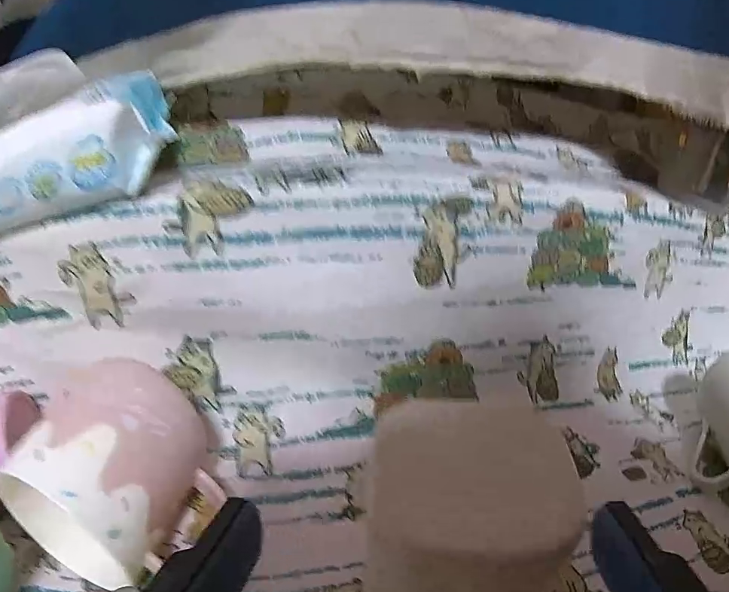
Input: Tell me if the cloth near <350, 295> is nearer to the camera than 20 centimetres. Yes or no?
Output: no
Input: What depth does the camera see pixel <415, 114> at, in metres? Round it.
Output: I'd say 0.38 metres.
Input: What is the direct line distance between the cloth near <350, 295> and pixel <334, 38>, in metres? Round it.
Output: About 0.17 metres, straight-line.
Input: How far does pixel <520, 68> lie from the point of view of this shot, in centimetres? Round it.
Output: Depth: 28 centimetres.
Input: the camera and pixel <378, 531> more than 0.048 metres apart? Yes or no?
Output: yes
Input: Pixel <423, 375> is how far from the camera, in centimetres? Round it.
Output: Maybe 30 centimetres.
